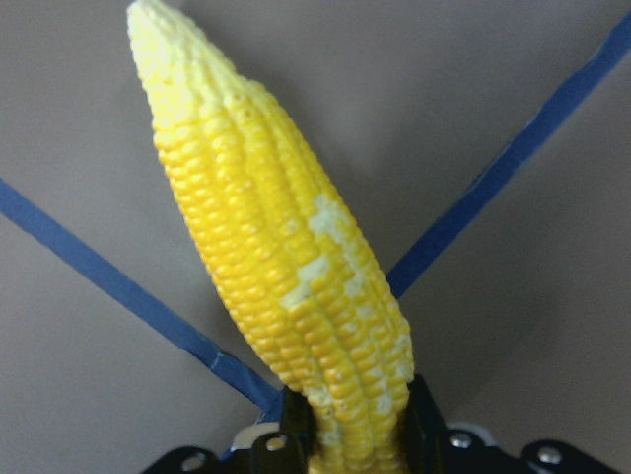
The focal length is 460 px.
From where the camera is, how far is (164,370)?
177 mm

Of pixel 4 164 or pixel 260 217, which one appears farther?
pixel 4 164

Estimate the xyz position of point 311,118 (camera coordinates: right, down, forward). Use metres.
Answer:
(-0.002, -0.043, 0.161)

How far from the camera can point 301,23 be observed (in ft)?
0.508

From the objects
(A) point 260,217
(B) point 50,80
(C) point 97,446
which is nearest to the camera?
(A) point 260,217

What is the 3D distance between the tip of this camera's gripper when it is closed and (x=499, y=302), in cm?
6.9

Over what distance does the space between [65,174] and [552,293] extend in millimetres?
186

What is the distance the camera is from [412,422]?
0.408 feet

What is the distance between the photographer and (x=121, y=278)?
17.0cm

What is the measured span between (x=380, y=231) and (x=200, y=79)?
8.4 centimetres

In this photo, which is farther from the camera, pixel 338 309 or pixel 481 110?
pixel 481 110

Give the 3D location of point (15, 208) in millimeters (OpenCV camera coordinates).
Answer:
(-108, -11, 162)

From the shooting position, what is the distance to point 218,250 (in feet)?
0.397

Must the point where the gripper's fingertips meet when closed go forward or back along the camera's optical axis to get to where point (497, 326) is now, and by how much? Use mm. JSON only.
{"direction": "forward", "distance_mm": 19}

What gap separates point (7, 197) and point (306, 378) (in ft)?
0.409

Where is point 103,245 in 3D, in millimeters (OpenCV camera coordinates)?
(-78, 2, 166)

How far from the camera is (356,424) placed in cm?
12.6

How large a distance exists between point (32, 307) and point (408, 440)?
14.4cm

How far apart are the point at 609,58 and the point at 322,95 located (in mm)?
103

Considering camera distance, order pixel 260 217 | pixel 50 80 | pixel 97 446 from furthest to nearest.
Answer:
pixel 97 446
pixel 50 80
pixel 260 217

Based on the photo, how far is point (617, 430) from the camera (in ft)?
0.625

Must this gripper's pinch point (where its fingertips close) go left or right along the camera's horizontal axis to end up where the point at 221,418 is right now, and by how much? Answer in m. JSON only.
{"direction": "left", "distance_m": 0.051}

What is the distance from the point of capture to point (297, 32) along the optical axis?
0.155 meters

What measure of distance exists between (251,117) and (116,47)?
70 millimetres

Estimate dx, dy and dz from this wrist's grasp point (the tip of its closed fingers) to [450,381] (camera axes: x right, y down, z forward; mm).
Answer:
(40, 0, 23)

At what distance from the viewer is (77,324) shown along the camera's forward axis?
172 millimetres

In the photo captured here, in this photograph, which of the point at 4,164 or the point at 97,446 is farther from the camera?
the point at 97,446
